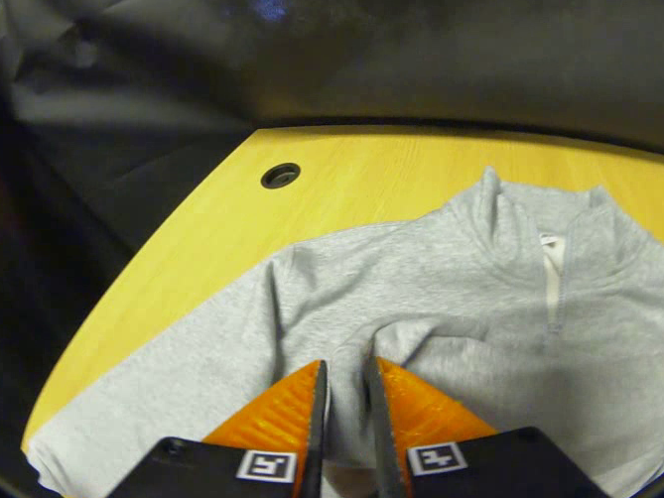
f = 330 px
Can you estimate how far the grey zip-neck sweatshirt at (496, 311) is from the yellow table at (375, 172)? Don't use digits.
Nine inches.

Between the grey zip-neck sweatshirt at (496, 311) and the yellow table at (375, 172), which is further from where the shot was taken?
The yellow table.

Tell me how far into the scene the point at (276, 420) sits, measured from the camera. Don't use digits.
Four inches.

Please tell me the depth of the point at (188, 366) as seen from the camera. Don't use digits.
Nine inches.

ok so the point at (417, 36) and the point at (539, 370), which one is further away from the camera in this shot
The point at (417, 36).

Determine whether the point at (472, 421) is positioned at a distance of less than 6 inches from the camera.
Yes.

Please compute the straight-line distance between the point at (539, 370) and the point at (472, 421). Don't use digits.
Four inches.

Give the depth of the point at (435, 162) relative to the camera. Don't use digits.
Thirteen inches.

